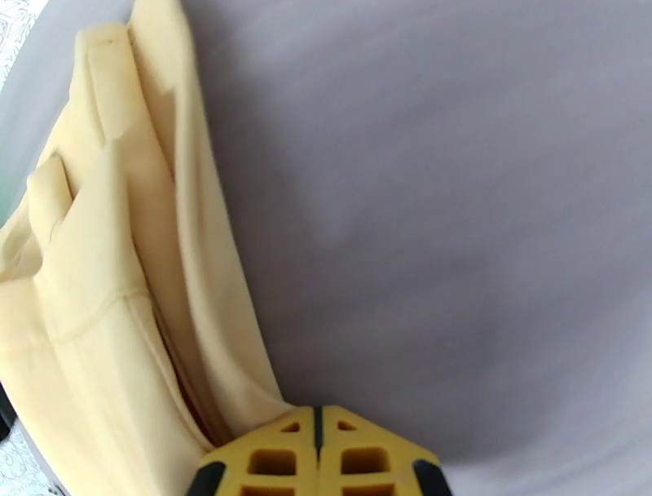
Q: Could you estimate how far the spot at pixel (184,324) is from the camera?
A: around 9.3 cm
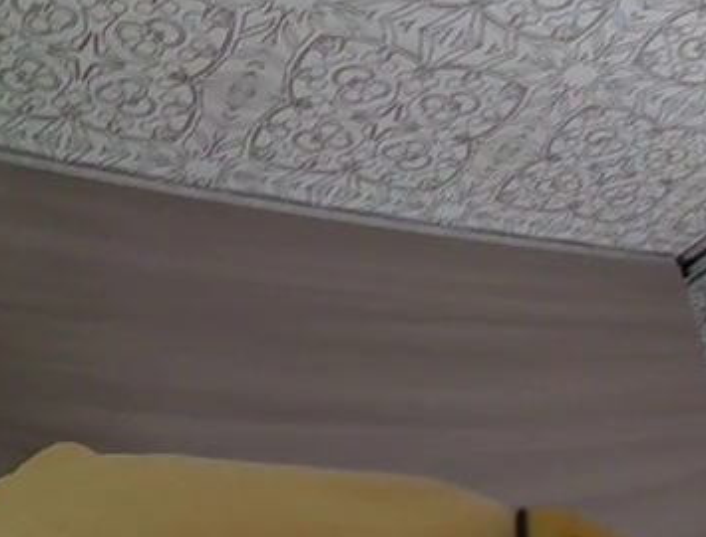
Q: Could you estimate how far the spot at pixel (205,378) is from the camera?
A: around 63.0 cm
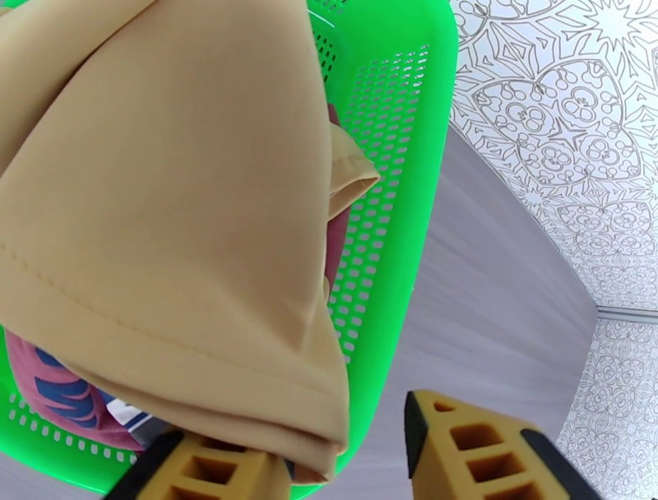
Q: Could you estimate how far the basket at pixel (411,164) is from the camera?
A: around 19.5 cm
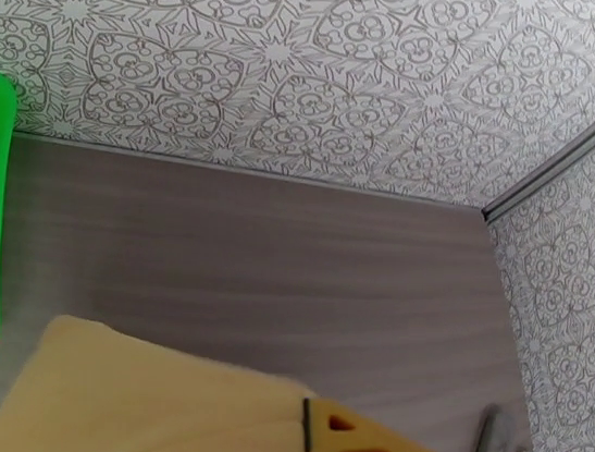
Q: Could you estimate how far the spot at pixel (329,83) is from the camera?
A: around 56.7 cm
